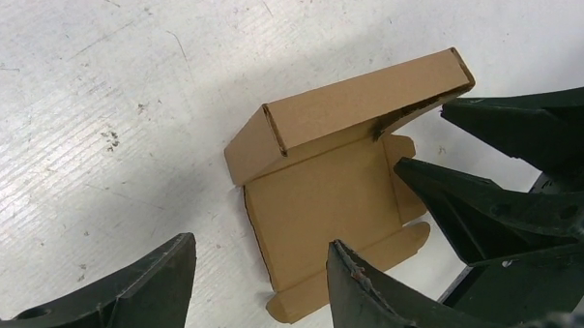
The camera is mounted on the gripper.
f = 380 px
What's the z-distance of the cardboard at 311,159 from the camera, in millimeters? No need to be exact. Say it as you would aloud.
two hundred seventy-five millimetres
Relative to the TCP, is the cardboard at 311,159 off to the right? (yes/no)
yes
